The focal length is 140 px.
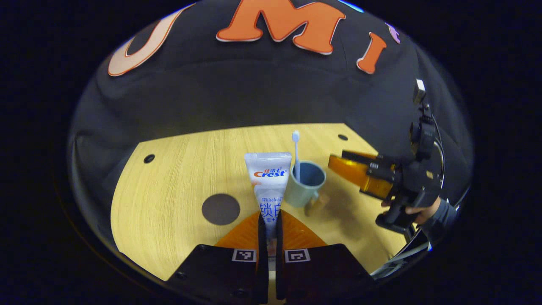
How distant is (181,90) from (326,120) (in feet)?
2.274

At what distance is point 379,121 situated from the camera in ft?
2.224

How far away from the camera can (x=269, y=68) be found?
0.368 m

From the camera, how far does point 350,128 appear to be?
0.763 meters

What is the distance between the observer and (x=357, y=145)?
23.36 inches

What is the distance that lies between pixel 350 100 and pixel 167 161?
89.0 centimetres

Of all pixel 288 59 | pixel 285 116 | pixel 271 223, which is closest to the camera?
pixel 271 223

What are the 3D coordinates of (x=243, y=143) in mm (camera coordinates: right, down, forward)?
(-99, -45, 485)

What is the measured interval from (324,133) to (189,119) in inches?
23.94

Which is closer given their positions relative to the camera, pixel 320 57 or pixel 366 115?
pixel 320 57

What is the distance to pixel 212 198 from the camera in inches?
11.67

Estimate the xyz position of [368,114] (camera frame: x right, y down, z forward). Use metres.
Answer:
(0.622, -0.290, 0.662)

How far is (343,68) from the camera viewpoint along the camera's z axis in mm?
421

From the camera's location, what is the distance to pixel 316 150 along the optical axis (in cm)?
50.3

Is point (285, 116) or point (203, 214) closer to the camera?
point (203, 214)

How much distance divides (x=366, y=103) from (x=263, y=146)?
2.251 feet

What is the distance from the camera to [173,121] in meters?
0.415
